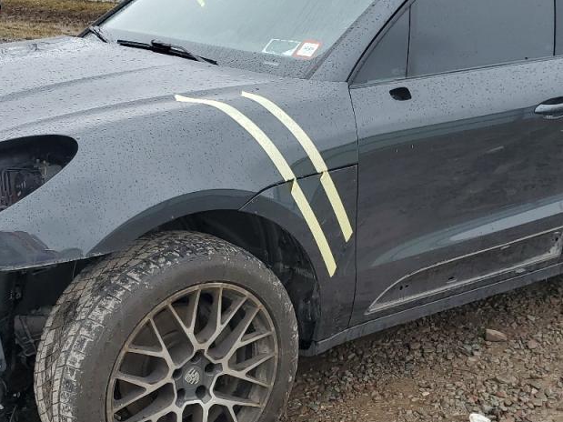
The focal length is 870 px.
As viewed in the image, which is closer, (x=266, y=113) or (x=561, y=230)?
(x=266, y=113)

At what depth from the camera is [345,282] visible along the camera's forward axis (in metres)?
2.97

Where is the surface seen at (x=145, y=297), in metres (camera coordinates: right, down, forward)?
(-0.39, 0.25, 2.48)

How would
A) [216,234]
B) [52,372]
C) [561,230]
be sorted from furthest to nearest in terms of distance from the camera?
[561,230]
[216,234]
[52,372]

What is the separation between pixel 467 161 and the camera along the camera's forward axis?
3.20 m

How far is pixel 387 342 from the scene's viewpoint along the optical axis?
3.87 metres

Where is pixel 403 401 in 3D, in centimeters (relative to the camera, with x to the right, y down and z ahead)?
(48, 75, 340)

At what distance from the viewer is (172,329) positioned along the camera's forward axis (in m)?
2.65

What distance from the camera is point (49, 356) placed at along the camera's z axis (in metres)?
2.48

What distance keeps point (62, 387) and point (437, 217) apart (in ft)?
4.80

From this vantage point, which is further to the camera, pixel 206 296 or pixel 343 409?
pixel 343 409

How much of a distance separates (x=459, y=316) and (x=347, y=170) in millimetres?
1577

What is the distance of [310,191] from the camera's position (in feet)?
9.16

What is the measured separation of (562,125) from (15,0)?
83.4 ft

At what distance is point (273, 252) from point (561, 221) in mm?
1348

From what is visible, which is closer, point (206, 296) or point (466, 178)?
point (206, 296)

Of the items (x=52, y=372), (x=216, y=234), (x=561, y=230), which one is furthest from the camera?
(x=561, y=230)

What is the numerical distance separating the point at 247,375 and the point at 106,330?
55 cm

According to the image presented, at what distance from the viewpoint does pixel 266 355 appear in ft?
9.21

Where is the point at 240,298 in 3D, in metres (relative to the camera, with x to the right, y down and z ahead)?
(-0.13, 0.27, 2.71)

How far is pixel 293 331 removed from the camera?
9.38ft

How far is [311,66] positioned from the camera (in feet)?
9.83

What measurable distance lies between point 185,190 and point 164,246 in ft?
0.62
